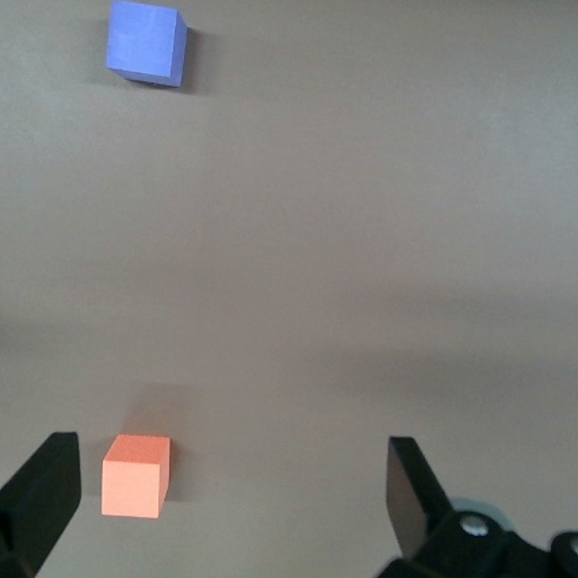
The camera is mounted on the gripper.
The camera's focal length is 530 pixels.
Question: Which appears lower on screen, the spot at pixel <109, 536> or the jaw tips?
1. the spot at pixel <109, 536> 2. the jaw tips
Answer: 1. the spot at pixel <109, 536>

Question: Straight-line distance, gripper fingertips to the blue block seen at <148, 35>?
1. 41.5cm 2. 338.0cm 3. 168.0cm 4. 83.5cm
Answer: 1. 41.5cm

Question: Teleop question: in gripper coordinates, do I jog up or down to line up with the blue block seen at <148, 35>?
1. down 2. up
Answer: 2. up

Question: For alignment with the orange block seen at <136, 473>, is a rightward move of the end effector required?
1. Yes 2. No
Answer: 2. No

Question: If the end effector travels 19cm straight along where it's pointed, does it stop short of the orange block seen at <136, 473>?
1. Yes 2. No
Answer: 1. Yes

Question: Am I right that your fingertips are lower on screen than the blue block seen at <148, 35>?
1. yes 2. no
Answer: 1. yes

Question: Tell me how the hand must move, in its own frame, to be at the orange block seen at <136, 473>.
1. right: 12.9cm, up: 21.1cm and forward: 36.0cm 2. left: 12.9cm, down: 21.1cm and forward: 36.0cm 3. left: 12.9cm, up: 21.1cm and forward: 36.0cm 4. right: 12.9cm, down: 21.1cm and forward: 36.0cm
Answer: 2. left: 12.9cm, down: 21.1cm and forward: 36.0cm

